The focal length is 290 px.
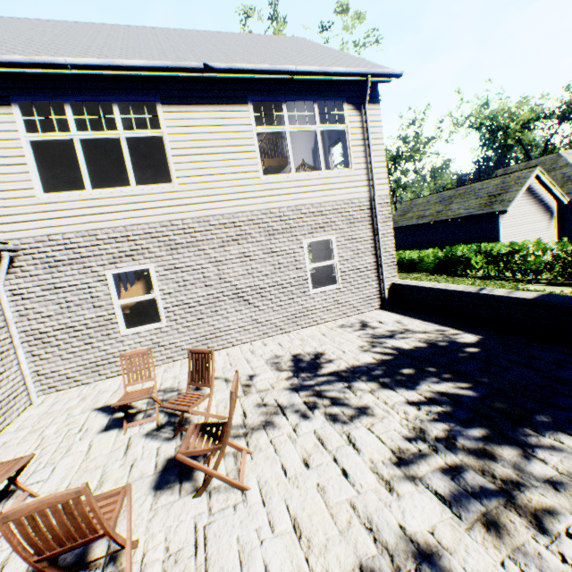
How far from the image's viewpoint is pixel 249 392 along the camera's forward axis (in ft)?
16.9

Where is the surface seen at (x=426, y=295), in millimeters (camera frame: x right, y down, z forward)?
(3922, 261, 7969)

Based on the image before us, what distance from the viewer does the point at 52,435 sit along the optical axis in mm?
4777

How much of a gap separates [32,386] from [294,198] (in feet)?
24.6

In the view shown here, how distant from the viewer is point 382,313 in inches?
343

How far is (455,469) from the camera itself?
2.92 meters

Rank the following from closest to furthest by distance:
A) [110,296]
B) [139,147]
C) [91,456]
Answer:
[91,456] < [110,296] < [139,147]

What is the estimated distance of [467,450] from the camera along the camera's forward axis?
10.3ft

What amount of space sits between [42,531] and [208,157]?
719 cm

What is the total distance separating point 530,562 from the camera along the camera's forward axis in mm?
2062

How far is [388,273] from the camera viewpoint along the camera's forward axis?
9.22 metres

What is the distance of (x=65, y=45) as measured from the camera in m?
7.01

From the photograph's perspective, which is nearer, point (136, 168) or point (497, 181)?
point (136, 168)

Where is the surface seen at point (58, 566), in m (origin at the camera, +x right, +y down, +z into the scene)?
(-1.80, 2.22, 2.27)

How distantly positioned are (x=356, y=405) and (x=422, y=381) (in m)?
1.24

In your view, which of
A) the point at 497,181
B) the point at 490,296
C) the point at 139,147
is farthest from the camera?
the point at 497,181

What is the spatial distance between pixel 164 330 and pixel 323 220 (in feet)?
17.4

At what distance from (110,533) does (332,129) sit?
9.18 metres

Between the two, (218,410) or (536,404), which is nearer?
(536,404)

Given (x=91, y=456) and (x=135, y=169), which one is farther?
(x=135, y=169)

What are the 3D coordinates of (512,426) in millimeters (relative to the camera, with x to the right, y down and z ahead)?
(2669, 1658, 3369)

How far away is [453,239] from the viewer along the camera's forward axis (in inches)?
811

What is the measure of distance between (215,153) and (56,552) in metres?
7.40
